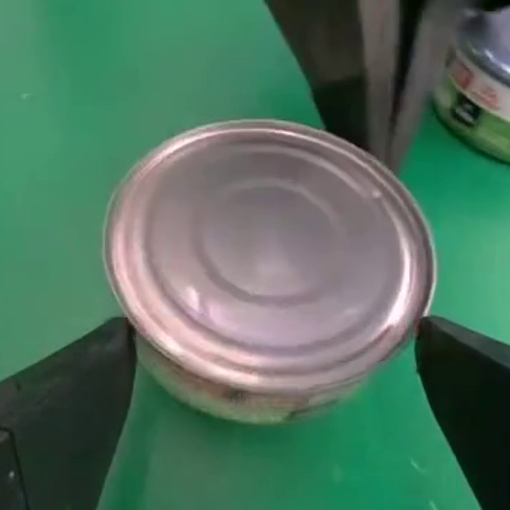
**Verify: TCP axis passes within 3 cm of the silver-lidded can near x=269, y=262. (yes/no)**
Yes.

